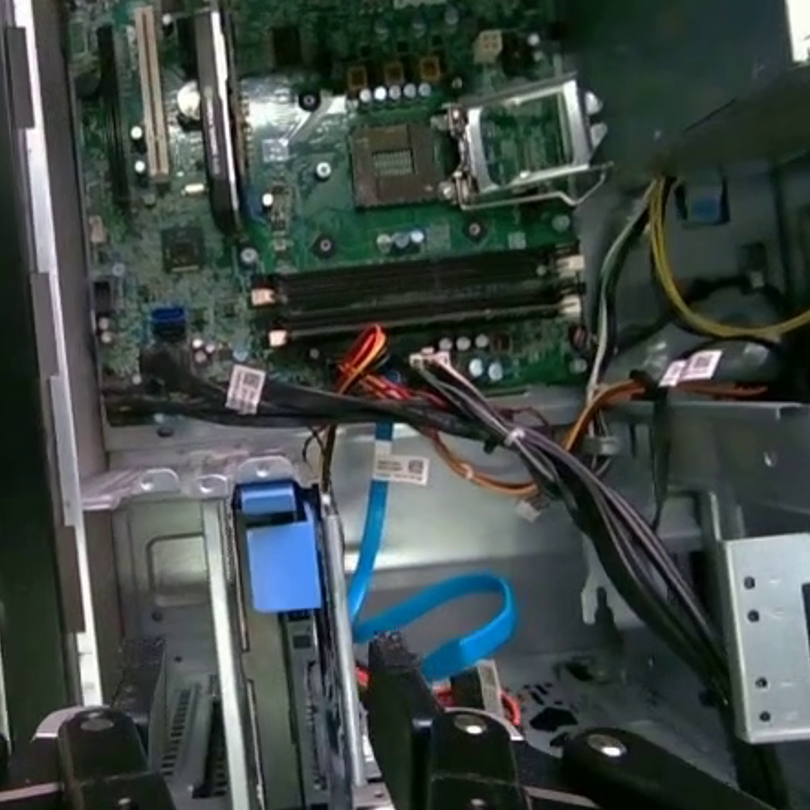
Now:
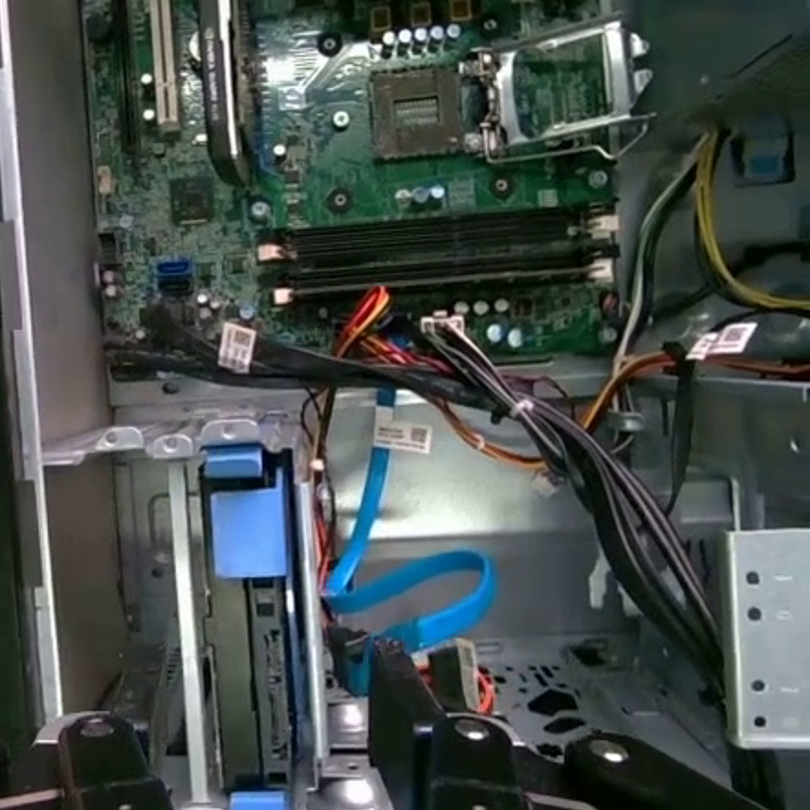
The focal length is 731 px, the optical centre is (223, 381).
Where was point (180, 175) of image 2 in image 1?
[171, 224]
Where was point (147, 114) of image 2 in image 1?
[138, 166]
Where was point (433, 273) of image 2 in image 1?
[417, 313]
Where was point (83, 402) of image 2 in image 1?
[86, 448]
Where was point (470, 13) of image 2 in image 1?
[438, 72]
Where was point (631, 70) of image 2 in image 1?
[587, 125]
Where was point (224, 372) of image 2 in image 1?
[230, 414]
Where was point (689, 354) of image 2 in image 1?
[662, 381]
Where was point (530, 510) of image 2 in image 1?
[516, 535]
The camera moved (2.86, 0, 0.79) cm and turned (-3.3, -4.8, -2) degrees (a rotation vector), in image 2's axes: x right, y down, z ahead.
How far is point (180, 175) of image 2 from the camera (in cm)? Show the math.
Same point in image 1: (171, 224)
Lens distortion: small
Without the rotation = (171, 224) rotated by (3.3, 4.8, 2) degrees = (238, 179)
Disparity in x = 238 - 180 = 58 px
Pixels from centre = 238 - 223 = 15 px
Depth = (focal length * move right - pixels from centre * move ahead) / disparity = (731 * 2.86 - 15 * 0.79) / 58 = (2090.66 - 11.85) / 58 = 2078.81 / 58 = 35.8 cm
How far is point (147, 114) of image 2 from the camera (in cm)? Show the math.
Same point in image 1: (138, 166)
Lens distortion: small
Without the rotation = (138, 166) rotated by (3.3, 4.8, 2) degrees = (207, 119)
Disparity in x = 207 - 147 = 60 px
Pixels from centre = 207 - 223 = -16 px
Depth = (focal length * move right - pixels from centre * move ahead) / disparity = (731 * 2.86 - (-16) * 0.79) / 60 = (2090.66 - (-12.64)) / 60 = 2103.3 / 60 = 35.1 cm
